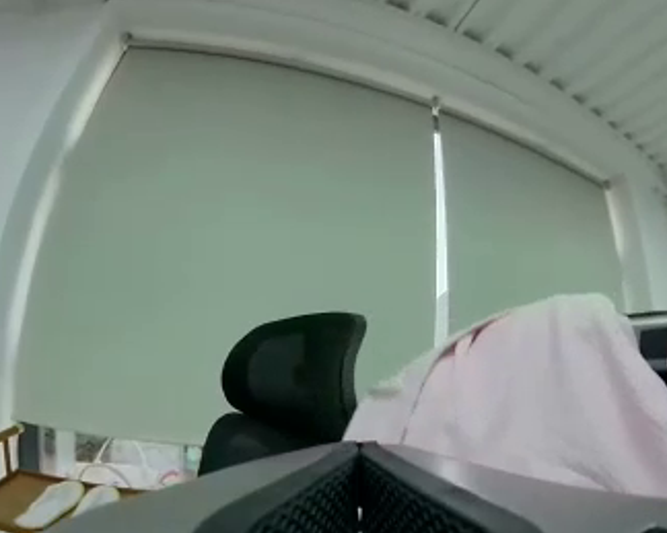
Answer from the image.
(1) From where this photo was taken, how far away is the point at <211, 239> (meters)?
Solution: 1.22 meters
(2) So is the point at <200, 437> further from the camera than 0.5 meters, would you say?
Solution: yes
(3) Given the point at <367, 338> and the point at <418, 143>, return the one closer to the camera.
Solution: the point at <367, 338>
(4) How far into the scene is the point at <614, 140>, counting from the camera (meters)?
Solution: 1.91 meters
